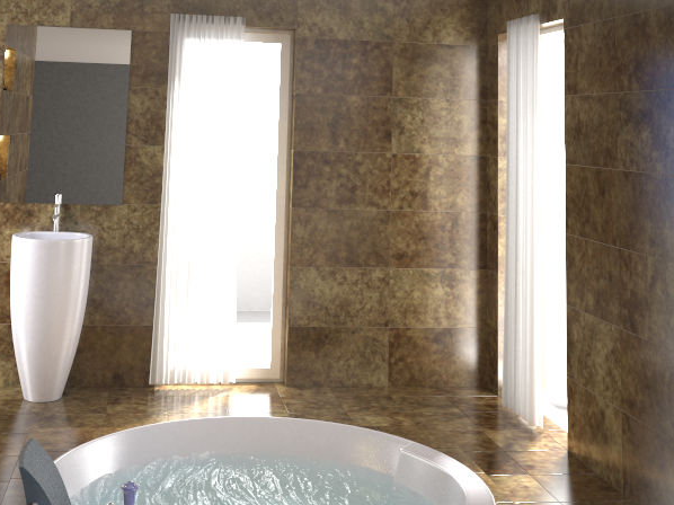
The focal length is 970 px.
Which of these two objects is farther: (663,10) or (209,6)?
(209,6)

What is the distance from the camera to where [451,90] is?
6354mm

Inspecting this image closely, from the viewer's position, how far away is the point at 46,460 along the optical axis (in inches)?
160

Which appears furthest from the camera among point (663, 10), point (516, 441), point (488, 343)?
point (488, 343)

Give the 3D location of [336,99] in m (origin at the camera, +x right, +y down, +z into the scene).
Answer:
(0.00, -0.95, 6.22)

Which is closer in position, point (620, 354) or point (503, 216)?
point (620, 354)

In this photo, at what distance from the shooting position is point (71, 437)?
4.82 m

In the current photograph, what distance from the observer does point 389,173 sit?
250 inches

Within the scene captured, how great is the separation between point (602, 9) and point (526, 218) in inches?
55.2

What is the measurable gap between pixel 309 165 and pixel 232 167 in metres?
0.49

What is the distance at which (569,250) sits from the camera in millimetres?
5288

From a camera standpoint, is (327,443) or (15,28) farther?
(15,28)

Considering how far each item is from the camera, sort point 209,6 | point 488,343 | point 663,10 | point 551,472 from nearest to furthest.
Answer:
point 663,10 < point 551,472 < point 209,6 < point 488,343

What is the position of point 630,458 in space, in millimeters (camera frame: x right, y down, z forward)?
(1287, 860, 4791)

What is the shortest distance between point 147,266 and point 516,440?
231cm

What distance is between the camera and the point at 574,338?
530cm

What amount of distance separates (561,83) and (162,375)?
9.87ft

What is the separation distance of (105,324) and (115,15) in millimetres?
1869

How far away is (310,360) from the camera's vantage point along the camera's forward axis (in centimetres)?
639

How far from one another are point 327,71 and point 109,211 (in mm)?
1607

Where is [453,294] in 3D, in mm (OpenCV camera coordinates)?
(733, 244, 6516)

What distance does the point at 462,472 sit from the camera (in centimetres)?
438

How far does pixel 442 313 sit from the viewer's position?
6.52 m
